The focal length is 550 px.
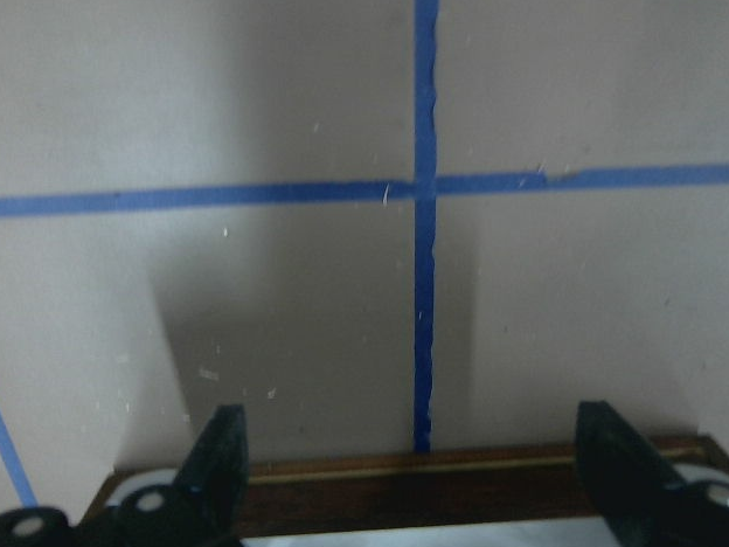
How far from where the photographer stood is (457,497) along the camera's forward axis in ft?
0.963

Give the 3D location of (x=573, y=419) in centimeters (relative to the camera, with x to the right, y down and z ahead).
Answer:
(11.9, 8.3, 31.0)

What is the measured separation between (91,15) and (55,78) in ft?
0.103

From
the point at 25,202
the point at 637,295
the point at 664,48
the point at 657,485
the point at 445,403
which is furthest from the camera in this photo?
the point at 445,403

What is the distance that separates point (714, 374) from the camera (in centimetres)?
29.7

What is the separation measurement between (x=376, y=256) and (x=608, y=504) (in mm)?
163

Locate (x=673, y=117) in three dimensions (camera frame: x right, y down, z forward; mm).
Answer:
(136, -69, 237)

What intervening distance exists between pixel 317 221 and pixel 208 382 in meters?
0.112

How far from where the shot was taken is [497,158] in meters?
0.245

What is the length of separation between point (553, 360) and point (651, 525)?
8.64 inches

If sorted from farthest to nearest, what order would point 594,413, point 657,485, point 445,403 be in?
point 445,403
point 594,413
point 657,485

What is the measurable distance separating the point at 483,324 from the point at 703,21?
163 mm

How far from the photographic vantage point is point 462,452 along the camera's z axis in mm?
316

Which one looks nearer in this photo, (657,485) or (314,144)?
(657,485)

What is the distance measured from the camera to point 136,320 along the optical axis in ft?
0.917

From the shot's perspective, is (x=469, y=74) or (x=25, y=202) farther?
(x=25, y=202)

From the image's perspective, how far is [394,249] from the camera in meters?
0.264

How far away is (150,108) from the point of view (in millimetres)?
234

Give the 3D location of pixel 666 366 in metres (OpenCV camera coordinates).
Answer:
(0.164, 0.051, 0.295)

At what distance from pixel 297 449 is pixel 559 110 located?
0.228m

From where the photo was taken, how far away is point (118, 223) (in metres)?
0.257

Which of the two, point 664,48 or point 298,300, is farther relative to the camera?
point 298,300

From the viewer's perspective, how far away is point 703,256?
0.267 meters
